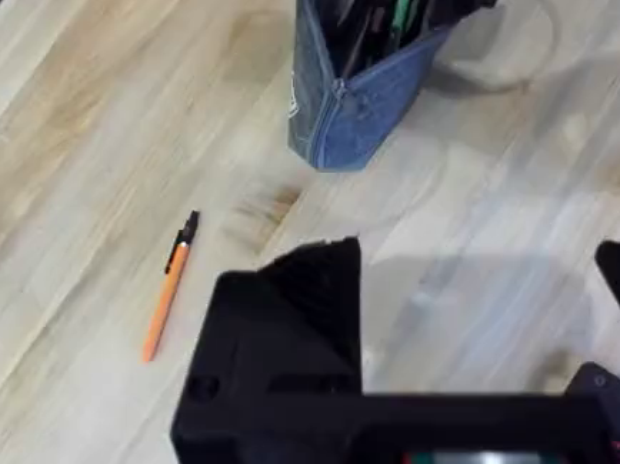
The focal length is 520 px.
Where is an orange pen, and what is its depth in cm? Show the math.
Pixel: (186, 234)
Opposite edges: (144, 360), (193, 212)
Size in pixels = √((193 − 144)² + (360 − 212)²) = 156 px
Actual size ≈ 14.3 cm
Depth = focal length × actual size ÷ size in pixels = 520 × 14.3 ÷ 156 = 47.7 cm
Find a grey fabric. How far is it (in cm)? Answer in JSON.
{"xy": [347, 113], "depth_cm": 41.5}
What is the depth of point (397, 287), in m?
0.465
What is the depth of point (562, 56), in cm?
47.9
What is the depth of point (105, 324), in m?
0.493
